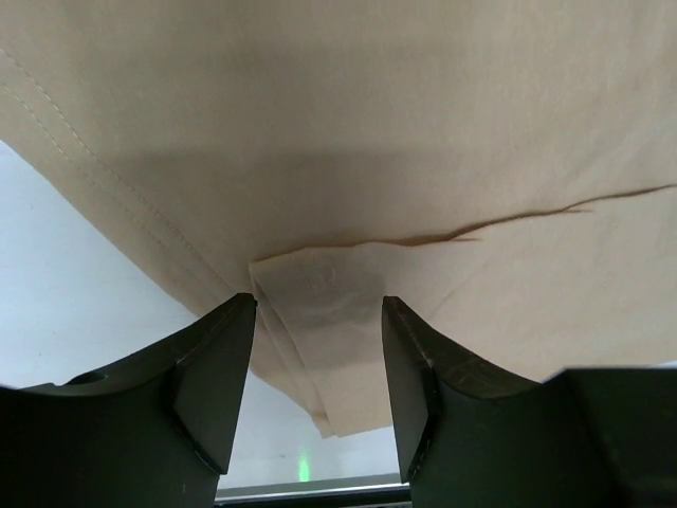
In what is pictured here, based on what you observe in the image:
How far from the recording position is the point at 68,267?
0.481 ft

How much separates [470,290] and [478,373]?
95mm

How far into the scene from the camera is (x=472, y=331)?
0.614 ft

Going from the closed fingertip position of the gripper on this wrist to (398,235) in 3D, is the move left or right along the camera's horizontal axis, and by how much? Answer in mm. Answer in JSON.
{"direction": "right", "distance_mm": 29}

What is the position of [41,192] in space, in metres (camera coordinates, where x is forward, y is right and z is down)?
(0.126, -0.088, -0.020)

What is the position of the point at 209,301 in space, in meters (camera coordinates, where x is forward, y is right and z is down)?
(0.163, -0.047, 0.017)

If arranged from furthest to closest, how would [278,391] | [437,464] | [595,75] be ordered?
[278,391], [595,75], [437,464]

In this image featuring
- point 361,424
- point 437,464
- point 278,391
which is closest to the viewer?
point 437,464

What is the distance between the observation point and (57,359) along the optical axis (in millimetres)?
181

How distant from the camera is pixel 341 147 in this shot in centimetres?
12.3

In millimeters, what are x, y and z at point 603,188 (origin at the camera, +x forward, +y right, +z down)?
(140, 93, -23)

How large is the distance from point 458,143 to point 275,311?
3.64 inches

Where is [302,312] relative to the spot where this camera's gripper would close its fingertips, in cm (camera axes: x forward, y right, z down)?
(2.0, -0.6, 0.5)

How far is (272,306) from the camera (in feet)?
0.539

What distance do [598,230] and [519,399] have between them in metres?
0.137

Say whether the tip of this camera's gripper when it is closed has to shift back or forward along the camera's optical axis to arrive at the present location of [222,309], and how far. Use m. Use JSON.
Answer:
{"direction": "back", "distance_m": 0.025}

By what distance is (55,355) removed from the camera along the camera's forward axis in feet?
0.588

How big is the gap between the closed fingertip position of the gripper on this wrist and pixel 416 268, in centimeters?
4.1

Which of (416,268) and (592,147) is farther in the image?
(416,268)

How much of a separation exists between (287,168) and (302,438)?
181mm

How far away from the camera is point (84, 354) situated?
0.180 m

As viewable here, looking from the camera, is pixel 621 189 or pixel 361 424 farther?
pixel 361 424

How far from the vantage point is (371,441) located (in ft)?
0.842

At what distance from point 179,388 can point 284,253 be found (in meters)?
0.076

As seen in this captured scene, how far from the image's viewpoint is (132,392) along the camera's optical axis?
63 mm

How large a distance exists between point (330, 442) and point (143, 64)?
0.744ft
